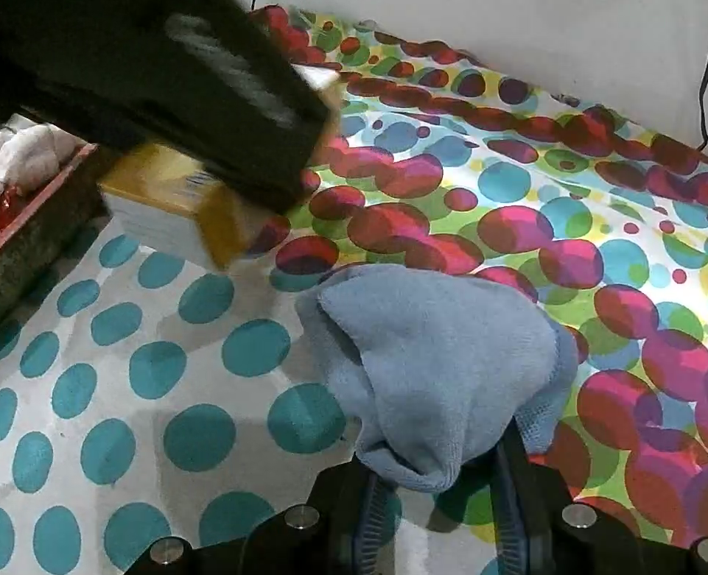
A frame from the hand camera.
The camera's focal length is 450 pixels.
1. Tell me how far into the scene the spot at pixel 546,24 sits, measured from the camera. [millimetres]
Approx. 287 millimetres
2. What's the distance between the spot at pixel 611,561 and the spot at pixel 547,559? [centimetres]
Approx. 1.1 centimetres
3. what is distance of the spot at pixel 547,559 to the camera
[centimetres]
Approx. 6.2 centimetres
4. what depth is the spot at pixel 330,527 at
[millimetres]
Approx. 75 millimetres
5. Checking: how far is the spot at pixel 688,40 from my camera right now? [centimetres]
Approx. 22.0 centimetres
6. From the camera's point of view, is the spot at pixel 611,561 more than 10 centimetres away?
Nope
